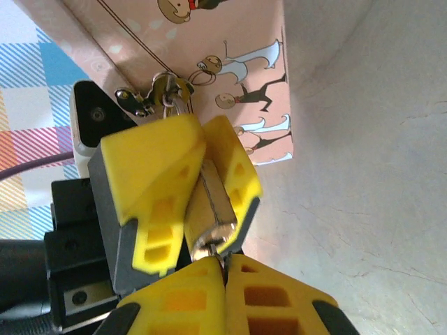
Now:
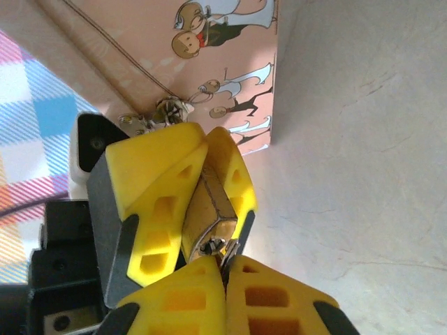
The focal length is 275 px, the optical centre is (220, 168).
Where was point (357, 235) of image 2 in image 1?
[391, 244]
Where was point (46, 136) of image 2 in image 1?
[52, 85]
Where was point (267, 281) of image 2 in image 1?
on the gripper
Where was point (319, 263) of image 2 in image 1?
[337, 258]
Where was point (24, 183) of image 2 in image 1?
[29, 131]
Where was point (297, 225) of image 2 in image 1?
[319, 218]
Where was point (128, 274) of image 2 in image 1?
moved
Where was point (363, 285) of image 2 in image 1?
[385, 289]
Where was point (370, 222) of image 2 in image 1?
[410, 235]
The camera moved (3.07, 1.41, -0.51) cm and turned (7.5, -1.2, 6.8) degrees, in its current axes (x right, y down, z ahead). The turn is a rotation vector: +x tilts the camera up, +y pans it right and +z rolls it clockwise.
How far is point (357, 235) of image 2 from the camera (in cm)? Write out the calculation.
In image 1: (391, 244)
Lens distortion: small
Without the rotation = (391, 244) rotated by (-7.5, 1.2, -6.8) degrees = (417, 263)
Disparity in x = 417 - 357 = 60 px
Pixels from centre = 417 - 220 = 197 px
Depth = (focal length * move right - pixels from centre * move ahead) / disparity = (275 * 3.07 - 197 * (-0.51)) / 60 = (844.25 - (-100.47)) / 60 = 944.72 / 60 = 15.7 cm
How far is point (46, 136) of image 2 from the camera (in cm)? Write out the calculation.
In image 1: (52, 85)
Lens distortion: small
Without the rotation = (52, 85) rotated by (-7.5, 1.2, -6.8) degrees = (58, 143)
Disparity in x = 58 - 46 = 12 px
Pixels from centre = 58 - 220 = -162 px
Depth = (focal length * move right - pixels from centre * move ahead) / disparity = (275 * 3.07 - (-162) * (-0.51)) / 12 = (844.25 - 82.62) / 12 = 761.63 / 12 = 63.5 cm
